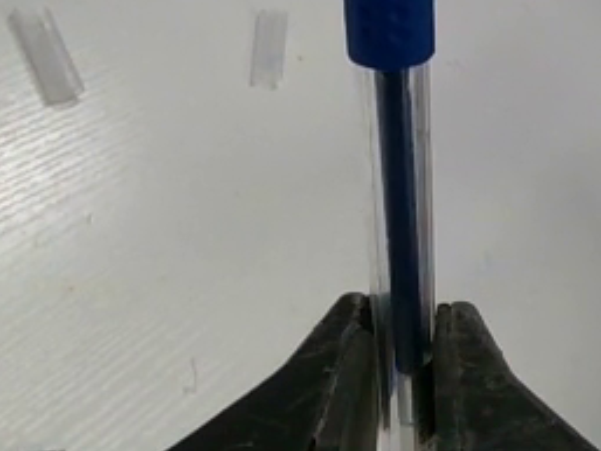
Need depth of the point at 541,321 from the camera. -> Around 48.7 centimeters.
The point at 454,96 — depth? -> 52.1 centimeters or so.
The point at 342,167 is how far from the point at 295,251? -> About 5.7 centimeters apart.
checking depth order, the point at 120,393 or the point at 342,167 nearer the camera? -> The point at 120,393 is closer to the camera.
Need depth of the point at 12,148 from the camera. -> The point at 12,148 sits about 38.4 centimeters away.
